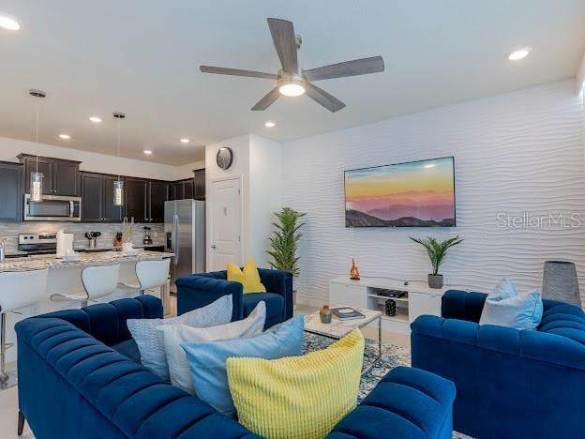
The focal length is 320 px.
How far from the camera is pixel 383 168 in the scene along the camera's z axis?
4.33m

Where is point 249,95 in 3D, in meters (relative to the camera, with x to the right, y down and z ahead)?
(-0.46, -1.35, 3.48)

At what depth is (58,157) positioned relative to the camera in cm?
559

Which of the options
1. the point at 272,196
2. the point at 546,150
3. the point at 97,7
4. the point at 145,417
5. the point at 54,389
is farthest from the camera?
the point at 272,196

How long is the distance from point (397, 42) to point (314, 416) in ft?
8.73

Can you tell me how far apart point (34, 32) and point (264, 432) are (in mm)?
3030

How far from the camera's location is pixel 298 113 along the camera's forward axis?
160 inches

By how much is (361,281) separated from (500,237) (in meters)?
1.67

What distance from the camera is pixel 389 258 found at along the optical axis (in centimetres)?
436

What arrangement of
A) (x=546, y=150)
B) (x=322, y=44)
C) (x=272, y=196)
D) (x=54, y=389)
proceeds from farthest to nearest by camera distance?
(x=272, y=196) > (x=546, y=150) > (x=322, y=44) > (x=54, y=389)

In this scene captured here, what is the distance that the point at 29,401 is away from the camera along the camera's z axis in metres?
1.67

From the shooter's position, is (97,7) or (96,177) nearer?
(97,7)

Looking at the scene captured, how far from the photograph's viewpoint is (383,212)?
171 inches

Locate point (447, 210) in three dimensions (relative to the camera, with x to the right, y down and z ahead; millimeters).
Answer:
(1855, -106, 3822)

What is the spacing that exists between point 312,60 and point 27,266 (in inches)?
121

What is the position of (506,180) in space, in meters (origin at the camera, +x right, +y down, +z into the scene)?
(2.35, -0.43, 3.51)

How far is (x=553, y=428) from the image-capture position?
1.55m

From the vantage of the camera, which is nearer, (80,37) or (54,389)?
(54,389)

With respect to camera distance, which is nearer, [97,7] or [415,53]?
[97,7]

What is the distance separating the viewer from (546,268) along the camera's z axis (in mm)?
2781

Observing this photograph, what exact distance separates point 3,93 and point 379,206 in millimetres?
4474

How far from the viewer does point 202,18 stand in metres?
2.21

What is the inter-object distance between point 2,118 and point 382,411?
213 inches
